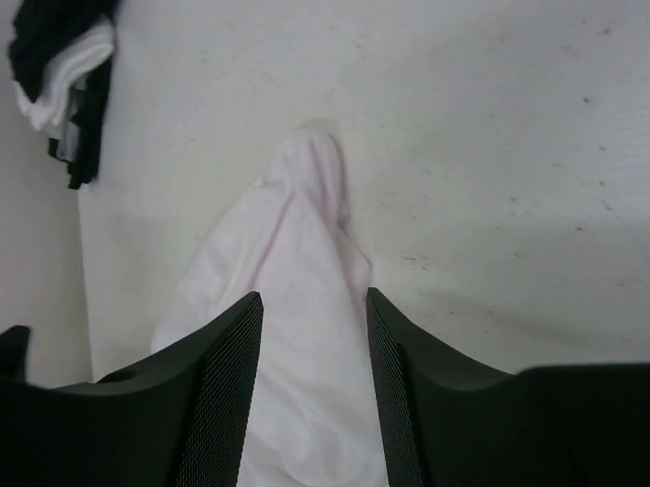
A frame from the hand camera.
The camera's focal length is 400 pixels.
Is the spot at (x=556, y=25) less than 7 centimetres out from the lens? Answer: no
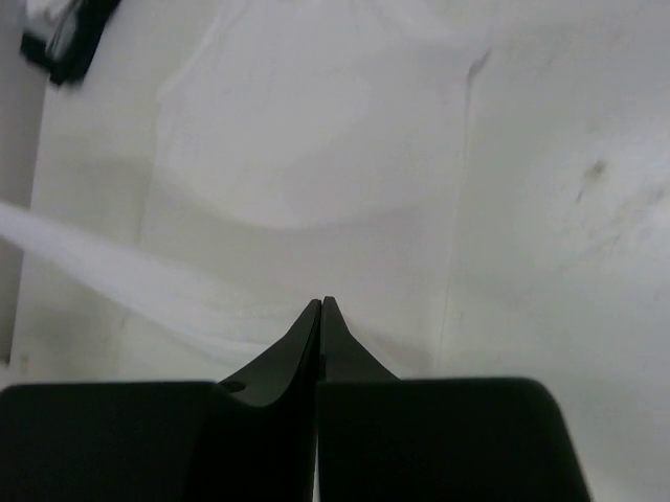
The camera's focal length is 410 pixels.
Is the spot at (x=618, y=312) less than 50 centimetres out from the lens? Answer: yes
